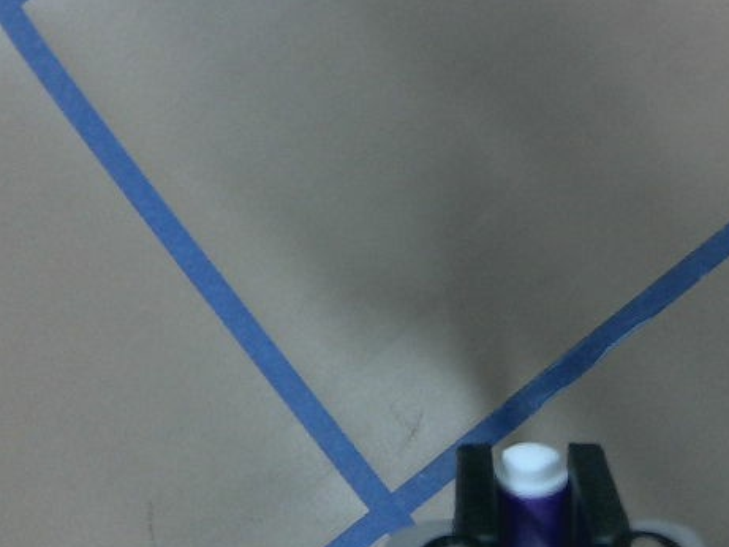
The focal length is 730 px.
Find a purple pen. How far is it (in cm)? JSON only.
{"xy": [528, 468], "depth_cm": 14.3}
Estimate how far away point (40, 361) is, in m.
0.268
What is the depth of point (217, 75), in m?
0.276
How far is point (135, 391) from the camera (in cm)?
26.8
